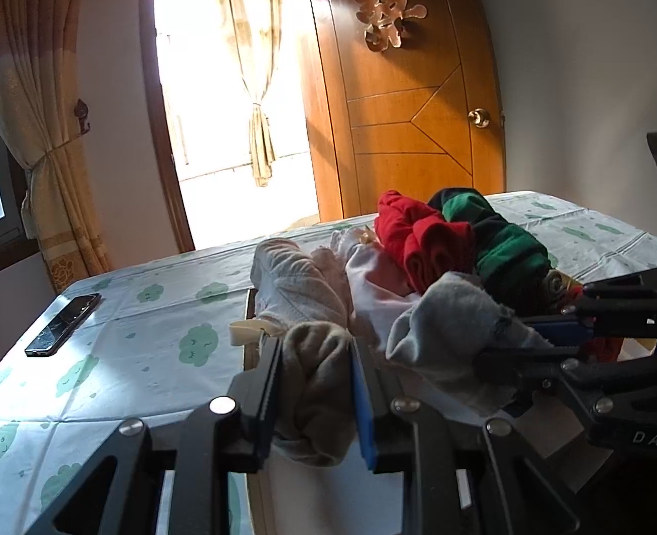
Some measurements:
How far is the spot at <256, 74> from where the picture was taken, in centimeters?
Around 227.7 centimeters.
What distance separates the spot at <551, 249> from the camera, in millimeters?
Around 375 millimeters.
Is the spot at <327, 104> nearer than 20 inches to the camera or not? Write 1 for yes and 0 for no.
0
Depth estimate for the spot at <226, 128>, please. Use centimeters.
Around 234.5 centimeters.
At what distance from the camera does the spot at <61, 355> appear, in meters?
Around 0.269 meters.
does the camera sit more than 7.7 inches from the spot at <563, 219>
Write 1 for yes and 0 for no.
1
